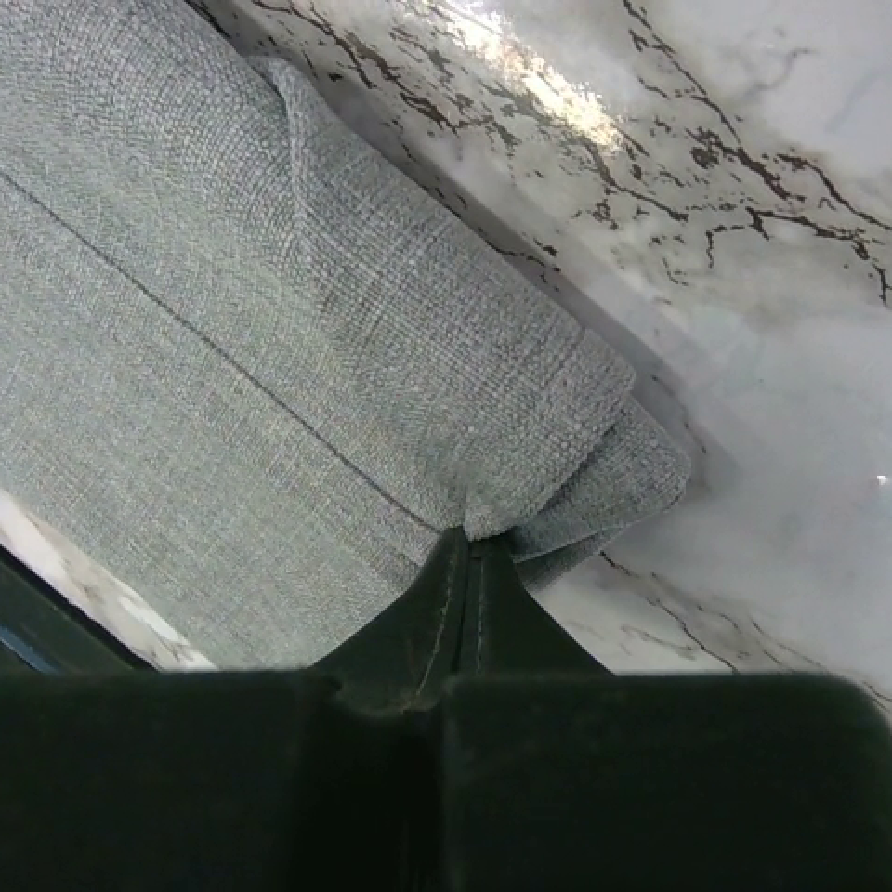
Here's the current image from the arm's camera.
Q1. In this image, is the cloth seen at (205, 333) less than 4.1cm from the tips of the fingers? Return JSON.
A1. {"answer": false}

